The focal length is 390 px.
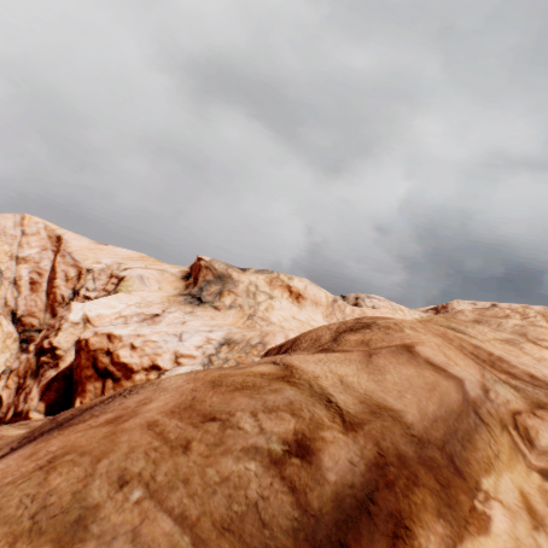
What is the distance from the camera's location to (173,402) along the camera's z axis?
13.8 ft

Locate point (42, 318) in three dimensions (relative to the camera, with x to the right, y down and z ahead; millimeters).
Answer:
(-22461, 4387, 38157)

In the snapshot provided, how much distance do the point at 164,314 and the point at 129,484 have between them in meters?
31.5

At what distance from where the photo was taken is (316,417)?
11.5 ft

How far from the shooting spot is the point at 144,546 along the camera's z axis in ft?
7.78

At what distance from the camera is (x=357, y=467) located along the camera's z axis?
3046mm

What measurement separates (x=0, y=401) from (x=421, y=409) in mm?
33898

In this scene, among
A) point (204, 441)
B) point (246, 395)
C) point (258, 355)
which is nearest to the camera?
point (204, 441)

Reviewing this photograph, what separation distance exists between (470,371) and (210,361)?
66.4ft

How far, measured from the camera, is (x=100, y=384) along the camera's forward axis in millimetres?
24493

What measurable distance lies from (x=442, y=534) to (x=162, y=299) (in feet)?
117

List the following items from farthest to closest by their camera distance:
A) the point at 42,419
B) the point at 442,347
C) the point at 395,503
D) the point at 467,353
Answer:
1. the point at 42,419
2. the point at 467,353
3. the point at 442,347
4. the point at 395,503

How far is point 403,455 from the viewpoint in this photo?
3.30m

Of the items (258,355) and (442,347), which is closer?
(442,347)

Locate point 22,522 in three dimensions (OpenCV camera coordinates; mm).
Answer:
(-1442, 1429, 2264)

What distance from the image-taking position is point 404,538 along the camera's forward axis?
2727 millimetres

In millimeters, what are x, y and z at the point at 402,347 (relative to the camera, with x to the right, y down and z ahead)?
(1751, 1007, 5222)

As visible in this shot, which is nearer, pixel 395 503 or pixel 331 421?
pixel 395 503

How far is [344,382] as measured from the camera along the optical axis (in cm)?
424

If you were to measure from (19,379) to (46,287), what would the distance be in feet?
40.8

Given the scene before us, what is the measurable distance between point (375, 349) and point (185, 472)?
3270mm

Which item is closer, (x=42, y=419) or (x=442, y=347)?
(x=442, y=347)

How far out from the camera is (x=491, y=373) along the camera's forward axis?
20.3ft
